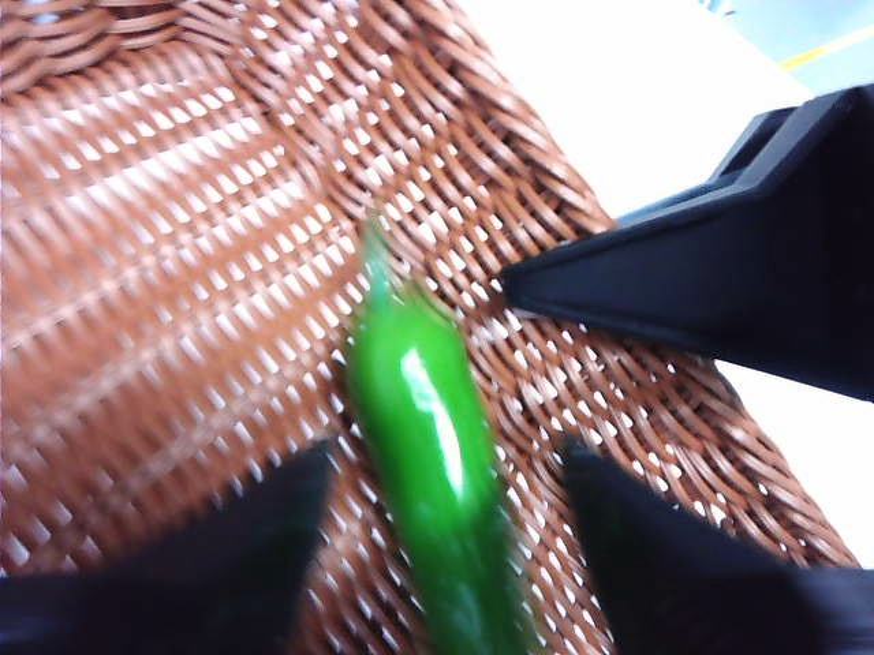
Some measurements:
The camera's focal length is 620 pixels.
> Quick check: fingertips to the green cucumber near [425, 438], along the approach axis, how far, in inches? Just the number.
0.3
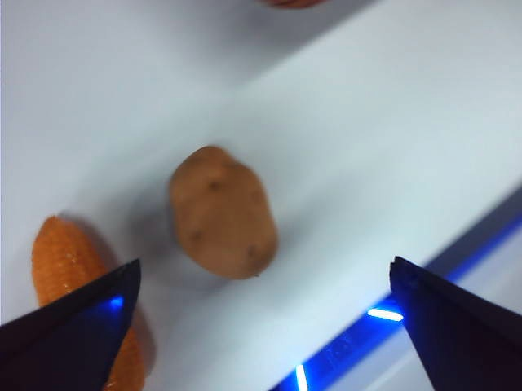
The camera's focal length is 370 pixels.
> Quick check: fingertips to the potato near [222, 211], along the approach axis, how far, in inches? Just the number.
3.5
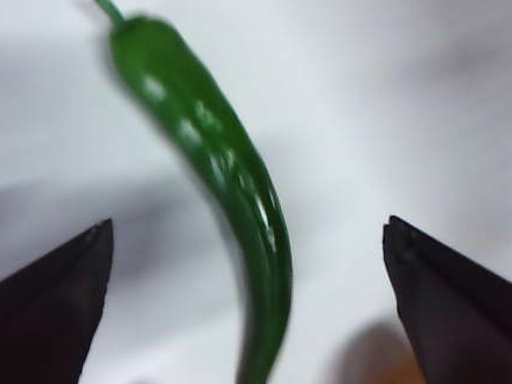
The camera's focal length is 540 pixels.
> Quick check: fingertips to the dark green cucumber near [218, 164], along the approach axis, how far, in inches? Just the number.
3.2
